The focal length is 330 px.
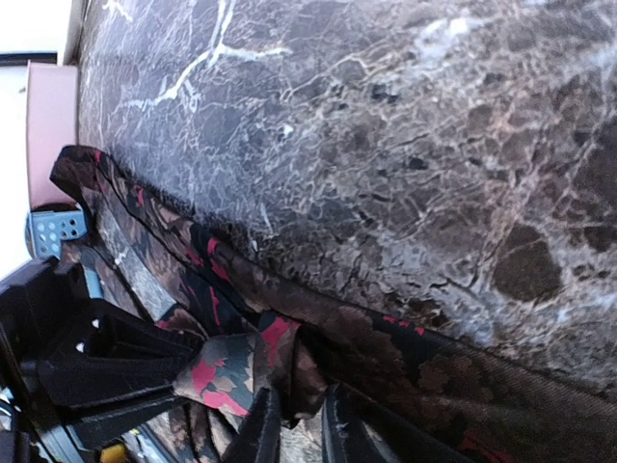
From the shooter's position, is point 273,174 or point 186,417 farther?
point 186,417

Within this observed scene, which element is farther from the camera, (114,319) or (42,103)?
(42,103)

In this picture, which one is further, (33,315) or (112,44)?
(112,44)

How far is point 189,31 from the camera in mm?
139

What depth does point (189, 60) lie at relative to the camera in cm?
14.1

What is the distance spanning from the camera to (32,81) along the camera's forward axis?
0.324 meters

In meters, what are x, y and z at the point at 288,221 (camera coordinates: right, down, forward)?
(-0.003, -0.004, 0.108)

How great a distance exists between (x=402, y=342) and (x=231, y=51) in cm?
12.0

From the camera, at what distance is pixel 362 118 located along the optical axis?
0.271 feet

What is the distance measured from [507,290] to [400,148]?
4.2cm

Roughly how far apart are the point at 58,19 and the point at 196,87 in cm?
70.3

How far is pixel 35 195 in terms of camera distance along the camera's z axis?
362mm

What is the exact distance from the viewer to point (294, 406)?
3.11 inches

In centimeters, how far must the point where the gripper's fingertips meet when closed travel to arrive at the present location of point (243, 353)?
2.5

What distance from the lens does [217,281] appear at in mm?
134

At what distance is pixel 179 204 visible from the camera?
0.164 m

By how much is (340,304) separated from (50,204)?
0.471 m

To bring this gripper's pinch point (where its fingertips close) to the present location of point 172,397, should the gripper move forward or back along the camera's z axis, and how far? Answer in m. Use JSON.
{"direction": "forward", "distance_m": 0.028}

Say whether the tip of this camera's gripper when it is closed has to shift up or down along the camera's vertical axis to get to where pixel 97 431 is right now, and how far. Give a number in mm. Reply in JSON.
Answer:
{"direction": "down", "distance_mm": 33}

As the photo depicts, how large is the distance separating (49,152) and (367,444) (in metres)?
0.510

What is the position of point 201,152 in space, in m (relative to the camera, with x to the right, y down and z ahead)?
(-0.044, -0.036, 0.142)

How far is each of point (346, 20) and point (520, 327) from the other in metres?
0.090

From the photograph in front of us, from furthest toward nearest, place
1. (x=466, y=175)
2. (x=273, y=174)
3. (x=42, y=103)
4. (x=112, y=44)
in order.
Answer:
(x=42, y=103), (x=112, y=44), (x=273, y=174), (x=466, y=175)

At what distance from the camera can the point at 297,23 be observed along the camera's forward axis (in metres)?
0.092

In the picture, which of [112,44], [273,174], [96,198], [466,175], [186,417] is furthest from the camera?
[96,198]

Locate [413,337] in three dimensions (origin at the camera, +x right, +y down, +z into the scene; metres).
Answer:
(0.029, 0.026, 0.077)

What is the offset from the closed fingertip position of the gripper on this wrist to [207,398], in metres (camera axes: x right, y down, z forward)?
(-0.036, 0.012, 0.020)
